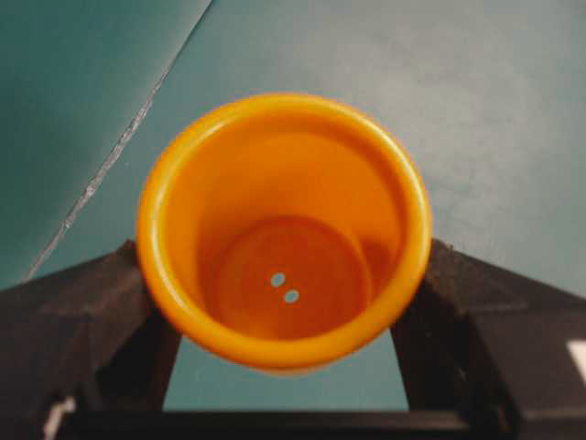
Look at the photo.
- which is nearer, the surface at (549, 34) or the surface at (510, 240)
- That would be the surface at (510, 240).
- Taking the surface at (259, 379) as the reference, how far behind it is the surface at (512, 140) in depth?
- 66 millimeters, approximately.
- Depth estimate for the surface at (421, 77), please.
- I'd estimate 425 millimeters.
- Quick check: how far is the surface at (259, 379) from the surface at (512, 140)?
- I get 240 millimeters.
